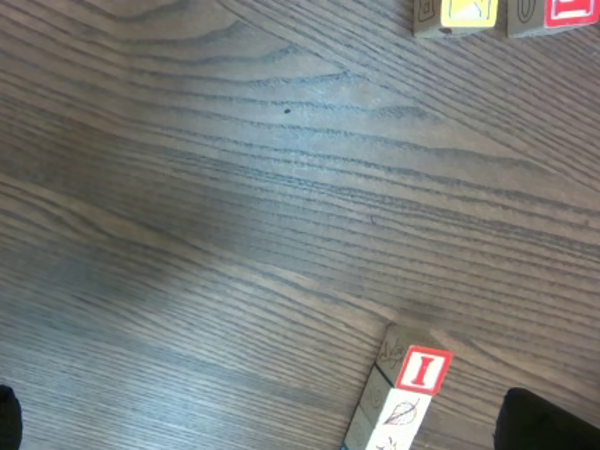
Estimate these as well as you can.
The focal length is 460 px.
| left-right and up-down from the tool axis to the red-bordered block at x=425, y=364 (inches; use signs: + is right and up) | (4.2, -4.3) |
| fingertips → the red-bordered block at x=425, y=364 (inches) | 8.3 |
